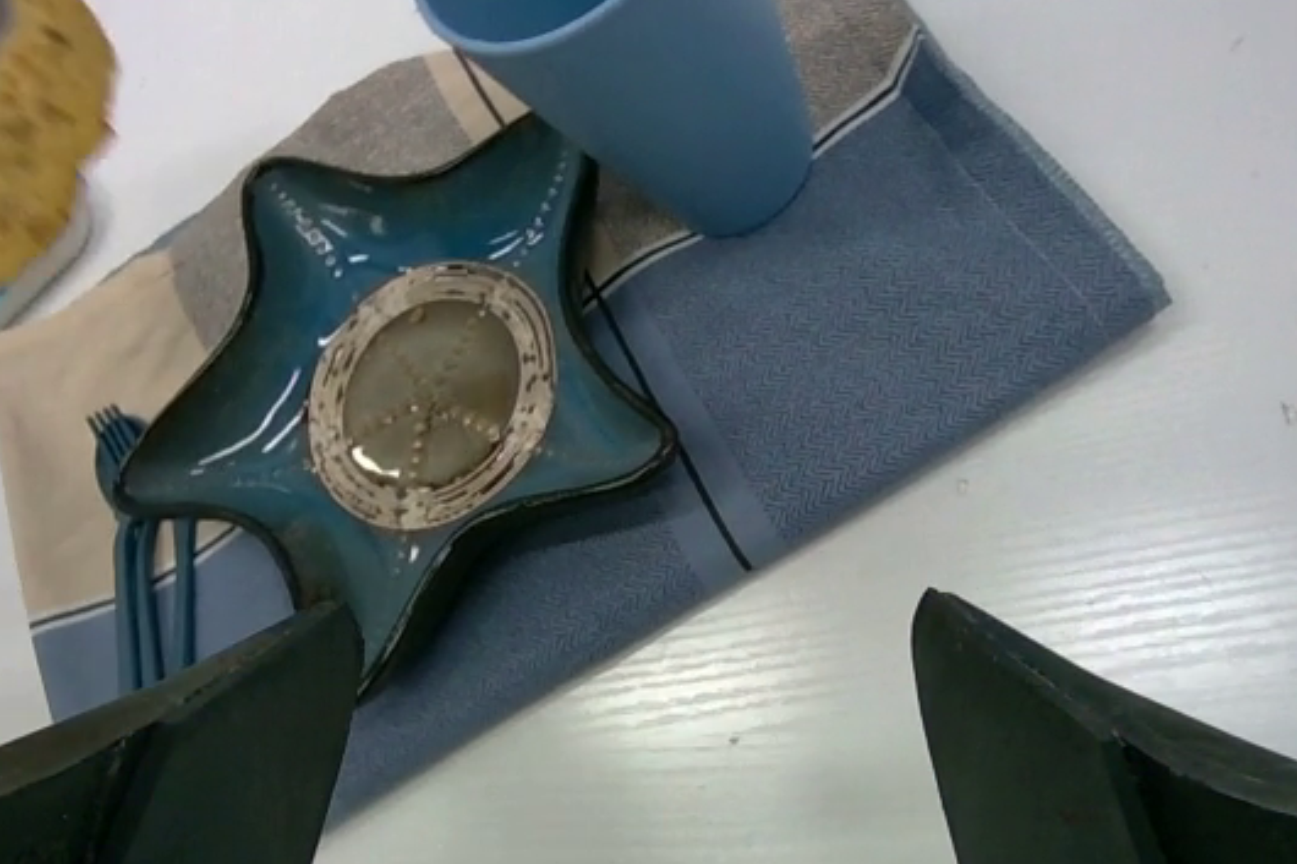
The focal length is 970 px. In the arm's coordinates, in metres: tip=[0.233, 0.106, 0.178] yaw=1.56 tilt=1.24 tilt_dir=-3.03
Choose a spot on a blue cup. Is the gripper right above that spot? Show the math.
Blue cup: pixel (627, 25)
Spot straight below the gripper: (832, 729)
Gap right in the picture ~ -0.013 m
Gap up in the picture ~ 0.148 m
Picture right, in the arm's axes = (cos(yaw), sin(yaw)) = (cos(1.56), sin(1.56)) = (0.011, 1.000)
Picture up, in the arm's axes = (-sin(yaw), cos(yaw)) = (-1.000, 0.011)
Move = gap right * picture right + gap up * picture up = -0.013 * (0.011, 1.000) + 0.148 * (-1.000, 0.011) = (-0.148, -0.011) m
Target = tip + move = (0.233, 0.106) + (-0.148, -0.011) = (0.085, 0.095) m
Distance to move = sqrt((-0.148)**2 + (-0.011)**2) = 0.148 m
Lined up (within 0.02 m)? 0.148 >= 0.02, so no
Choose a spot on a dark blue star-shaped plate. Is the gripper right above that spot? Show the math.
Dark blue star-shaped plate: pixel (405, 395)
Spot straight below the gripper: (832, 729)
Gap right in the picture ~ -0.147 m
Gap up in the picture ~ 0.126 m
Picture right, in the arm's axes = (cos(yaw), sin(yaw)) = (cos(1.56), sin(1.56)) = (0.011, 1.000)
Picture up, in the arm's axes = (-sin(yaw), cos(yaw)) = (-1.000, 0.011)
Move = gap right * picture right + gap up * picture up = -0.147 * (0.011, 1.000) + 0.126 * (-1.000, 0.011) = (-0.128, -0.146) m
Target = tip + move = (0.233, 0.106) + (-0.128, -0.146) = (0.105, -0.040) m
Distance to move = sqrt((-0.128)**2 + (-0.146)**2) = 0.194 m
Lined up (within 0.02 m)? 0.194 >= 0.02, so no
